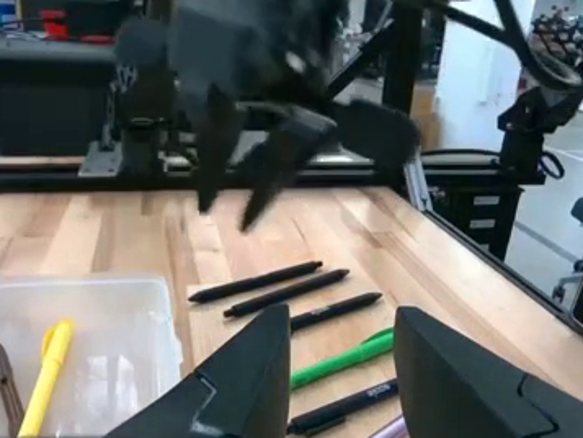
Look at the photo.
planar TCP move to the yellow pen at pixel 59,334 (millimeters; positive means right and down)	[-182, +143]
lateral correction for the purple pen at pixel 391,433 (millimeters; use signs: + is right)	+49
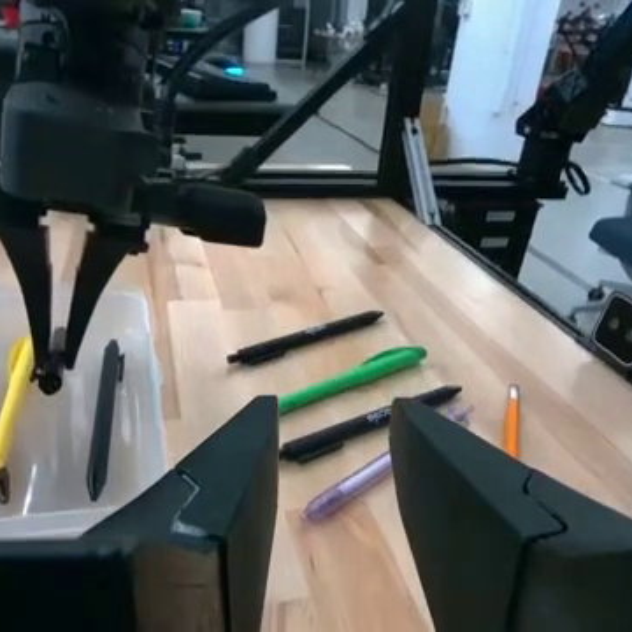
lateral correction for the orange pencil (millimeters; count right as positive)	+145
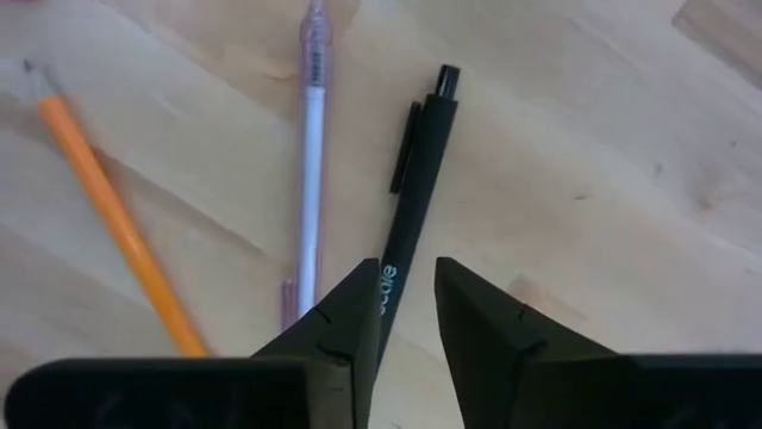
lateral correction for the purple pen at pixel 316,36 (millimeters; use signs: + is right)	-32
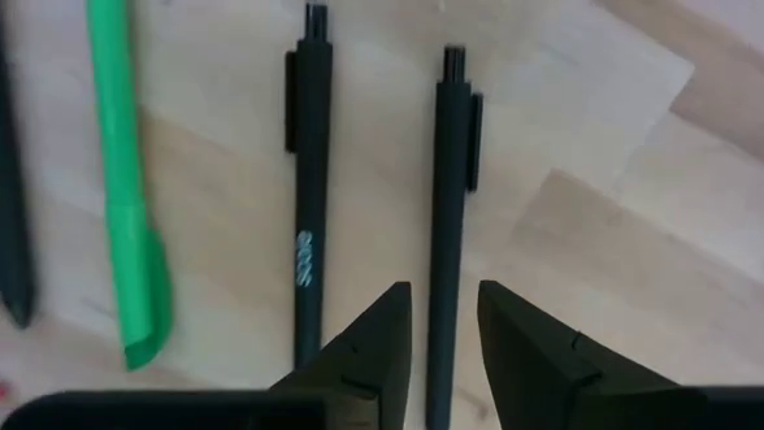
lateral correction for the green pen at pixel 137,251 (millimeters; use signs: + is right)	-103
